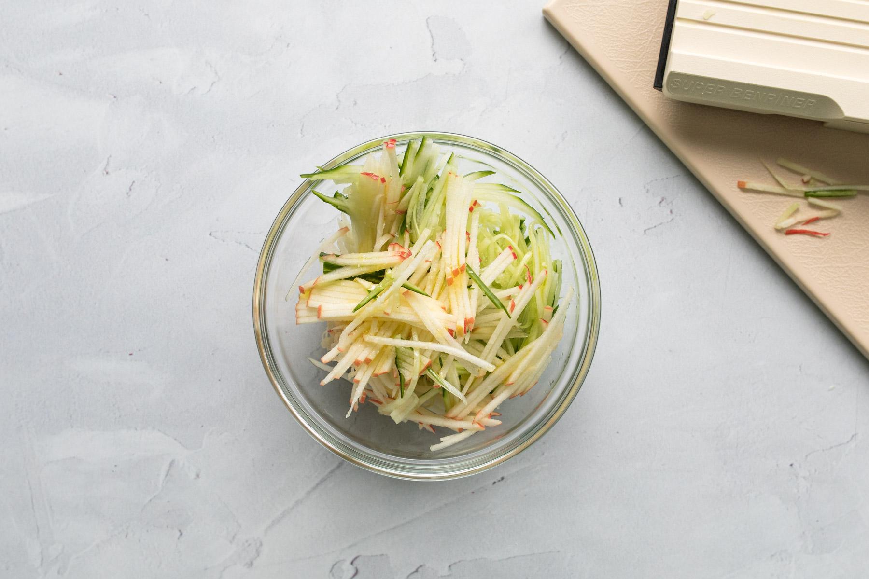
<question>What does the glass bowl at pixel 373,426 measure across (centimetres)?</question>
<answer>roughly 18.2 cm</answer>
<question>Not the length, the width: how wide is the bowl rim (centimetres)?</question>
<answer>roughly 18.0 cm</answer>
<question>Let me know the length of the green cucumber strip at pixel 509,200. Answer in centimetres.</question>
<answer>roughly 4.8 cm</answer>
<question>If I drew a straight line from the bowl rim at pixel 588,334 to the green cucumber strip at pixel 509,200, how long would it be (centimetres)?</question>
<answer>roughly 8.3 cm</answer>
